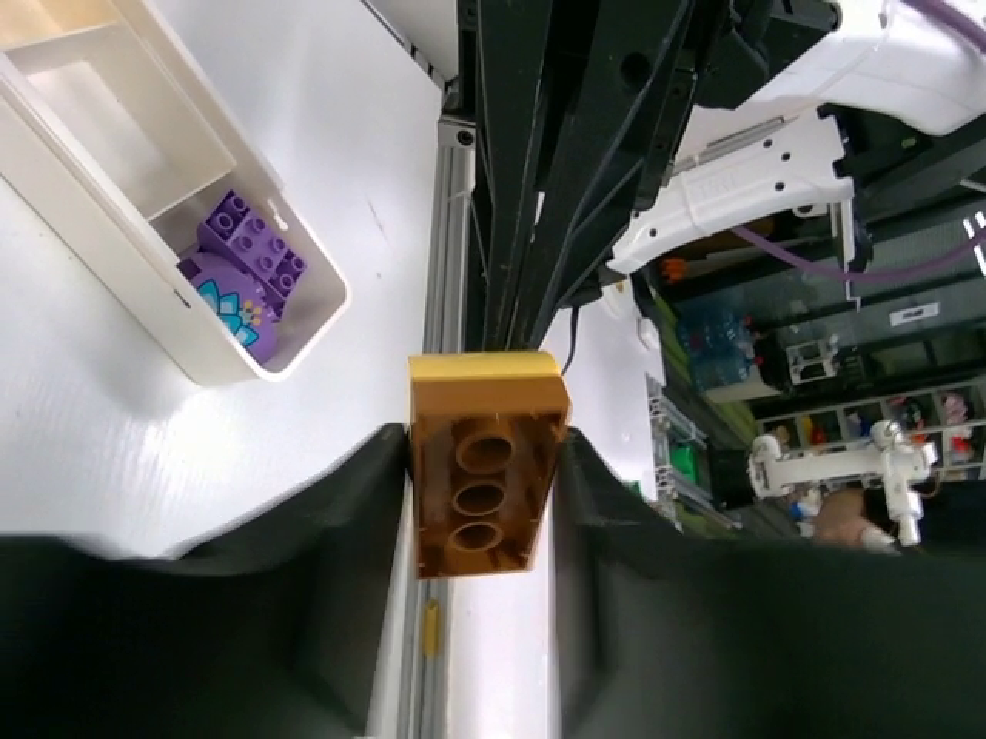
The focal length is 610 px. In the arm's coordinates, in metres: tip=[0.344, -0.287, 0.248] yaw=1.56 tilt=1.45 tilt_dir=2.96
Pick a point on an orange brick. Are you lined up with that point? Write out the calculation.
Orange brick: pixel (486, 479)
Spot straight below the gripper: (70, 549)
Error right in the picture ~ -0.005 m, after correcting for the viewing angle (in raw pixels, the point is right of the landing spot)
Error up in the picture ~ -0.013 m, after correcting for the viewing angle (in raw pixels, the point is above the landing spot)
Picture right, in the arm's axes = (cos(yaw), sin(yaw)) = (cos(1.56), sin(1.56)) = (0.011, 1.000)
Picture up, in the arm's axes = (-sin(yaw), cos(yaw)) = (-1.000, 0.011)
Move = error right * picture right + error up * picture up = -0.005 * (0.011, 1.000) + (-0.013) * (-1.000, 0.011) = (0.013, -0.005) m
Target = tip + move = (0.344, -0.287) + (0.013, -0.005) = (0.357, -0.292) m
Length of the move = sqrt(0.013**2 + (-0.005)**2) = 0.014 m
Lined up (within 0.02 m)? 0.014 < 0.02, so yes
